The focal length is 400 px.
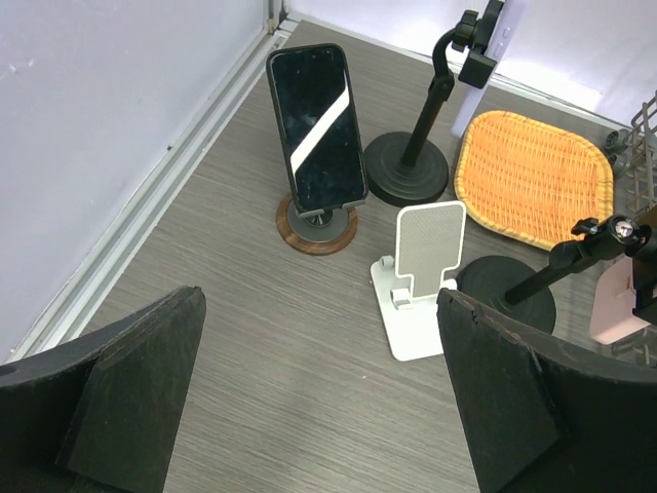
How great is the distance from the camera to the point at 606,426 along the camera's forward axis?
0.062m

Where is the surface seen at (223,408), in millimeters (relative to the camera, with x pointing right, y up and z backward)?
(-97, -146, -366)

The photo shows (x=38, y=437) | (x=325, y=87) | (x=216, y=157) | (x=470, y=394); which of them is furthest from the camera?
(x=216, y=157)

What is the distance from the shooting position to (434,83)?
1.267ft

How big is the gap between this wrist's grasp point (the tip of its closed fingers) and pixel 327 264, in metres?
0.294

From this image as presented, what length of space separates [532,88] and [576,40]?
0.086m

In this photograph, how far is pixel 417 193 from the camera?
19.00 inches

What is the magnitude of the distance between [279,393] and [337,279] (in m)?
0.130

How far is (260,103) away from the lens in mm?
542

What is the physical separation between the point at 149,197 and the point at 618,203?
1.985 feet

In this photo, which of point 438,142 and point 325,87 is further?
point 438,142

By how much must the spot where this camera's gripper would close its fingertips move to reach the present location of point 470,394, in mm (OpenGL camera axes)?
(45, -25, 31)

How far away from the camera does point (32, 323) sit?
419 millimetres

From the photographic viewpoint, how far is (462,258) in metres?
0.465

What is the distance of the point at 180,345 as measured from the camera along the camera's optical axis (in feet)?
0.404

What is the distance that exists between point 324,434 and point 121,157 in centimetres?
37.3

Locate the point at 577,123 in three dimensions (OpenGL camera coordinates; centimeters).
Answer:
(36.9, 18.6, -59.3)

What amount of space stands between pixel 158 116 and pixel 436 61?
13.34 inches

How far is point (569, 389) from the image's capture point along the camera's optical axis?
7.2 centimetres

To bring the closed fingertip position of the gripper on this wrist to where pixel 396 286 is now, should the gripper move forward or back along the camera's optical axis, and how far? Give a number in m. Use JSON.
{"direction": "forward", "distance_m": 0.232}

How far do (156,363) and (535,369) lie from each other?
0.300 ft

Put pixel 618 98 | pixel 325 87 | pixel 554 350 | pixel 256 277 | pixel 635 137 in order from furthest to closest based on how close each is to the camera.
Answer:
1. pixel 618 98
2. pixel 635 137
3. pixel 256 277
4. pixel 325 87
5. pixel 554 350

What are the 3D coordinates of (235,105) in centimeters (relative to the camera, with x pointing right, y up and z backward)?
(-13.0, 19.9, -55.7)

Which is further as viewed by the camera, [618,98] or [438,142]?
[618,98]

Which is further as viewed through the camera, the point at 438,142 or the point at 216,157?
the point at 438,142

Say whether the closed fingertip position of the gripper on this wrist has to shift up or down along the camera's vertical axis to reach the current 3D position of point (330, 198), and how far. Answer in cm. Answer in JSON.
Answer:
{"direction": "up", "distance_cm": 6.6}

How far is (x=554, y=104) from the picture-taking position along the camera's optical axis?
0.609 metres
